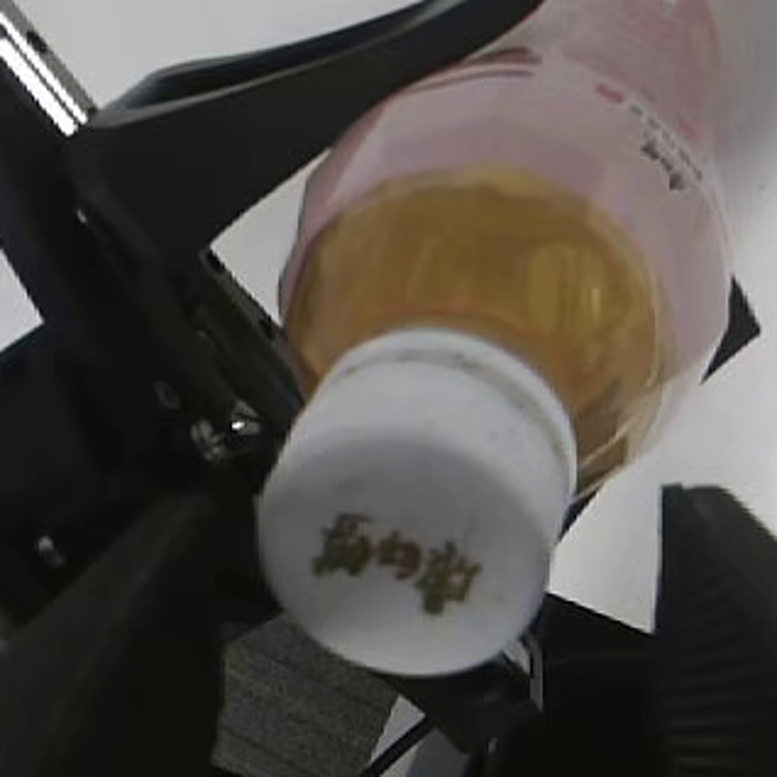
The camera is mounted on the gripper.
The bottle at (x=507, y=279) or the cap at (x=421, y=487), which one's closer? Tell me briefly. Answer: The cap is the nearer one.
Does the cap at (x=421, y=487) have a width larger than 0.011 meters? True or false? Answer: True.
